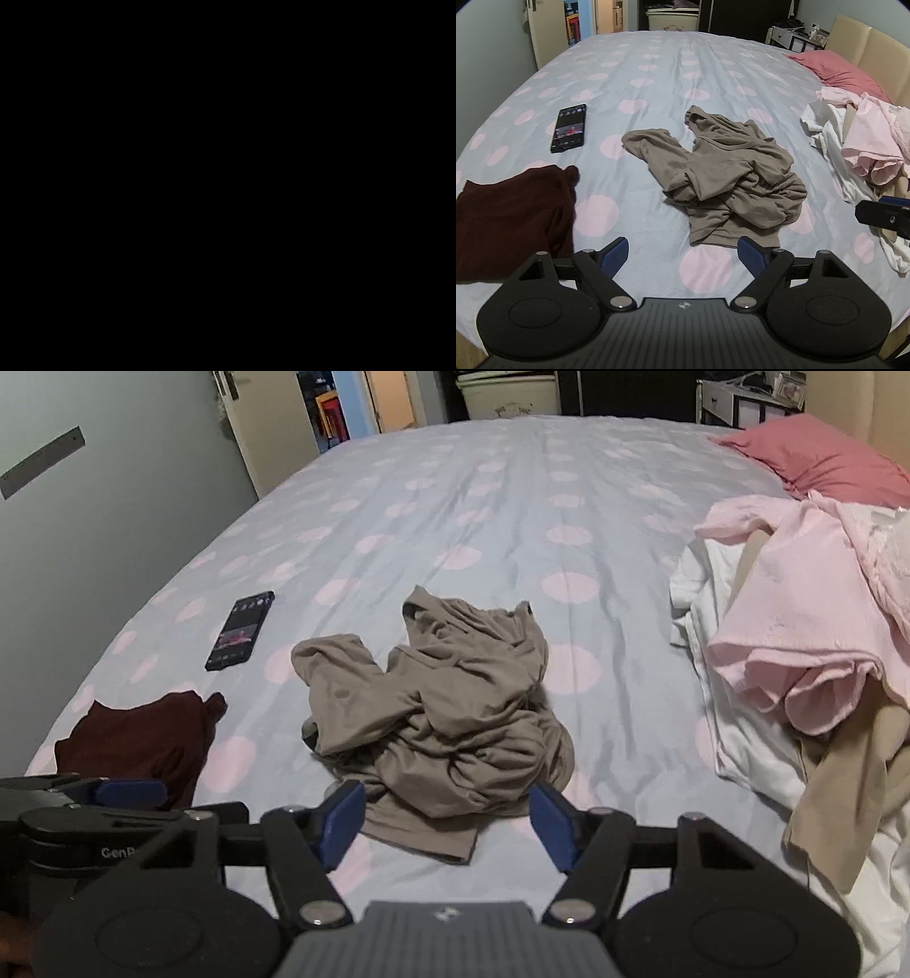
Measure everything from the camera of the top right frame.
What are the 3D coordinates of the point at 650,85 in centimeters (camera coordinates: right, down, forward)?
(-10.1, -30.8, 56.4)

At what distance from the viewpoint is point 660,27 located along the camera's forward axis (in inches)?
75.61

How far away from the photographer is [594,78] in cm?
59.6

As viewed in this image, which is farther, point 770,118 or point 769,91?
point 769,91

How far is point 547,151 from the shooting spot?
1.208 ft

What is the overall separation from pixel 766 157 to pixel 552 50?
7.699ft

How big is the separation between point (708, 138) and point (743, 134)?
0.229 feet

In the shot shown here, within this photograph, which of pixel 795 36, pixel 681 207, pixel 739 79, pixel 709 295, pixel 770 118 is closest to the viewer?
pixel 709 295

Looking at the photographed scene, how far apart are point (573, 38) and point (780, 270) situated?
4.138 meters

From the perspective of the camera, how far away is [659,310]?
0.054 metres

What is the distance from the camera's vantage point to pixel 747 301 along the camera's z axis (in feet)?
0.190

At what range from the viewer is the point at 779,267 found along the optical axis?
7.9cm

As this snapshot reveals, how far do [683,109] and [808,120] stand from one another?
350mm

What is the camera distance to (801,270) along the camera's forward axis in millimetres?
82

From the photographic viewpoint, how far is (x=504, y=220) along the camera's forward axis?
0.240 m

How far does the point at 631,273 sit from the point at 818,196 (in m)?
0.363

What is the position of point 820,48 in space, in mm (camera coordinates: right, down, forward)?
(1198, -1243, 1259)

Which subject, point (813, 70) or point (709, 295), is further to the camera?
point (813, 70)

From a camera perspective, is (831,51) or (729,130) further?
(831,51)

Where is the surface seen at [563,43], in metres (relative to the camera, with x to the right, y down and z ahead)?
(-1.375, -1.653, 1.672)

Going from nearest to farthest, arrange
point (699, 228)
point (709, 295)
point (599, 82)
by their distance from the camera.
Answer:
point (709, 295), point (699, 228), point (599, 82)

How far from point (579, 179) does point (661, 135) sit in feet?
0.562

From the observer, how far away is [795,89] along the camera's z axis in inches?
27.31
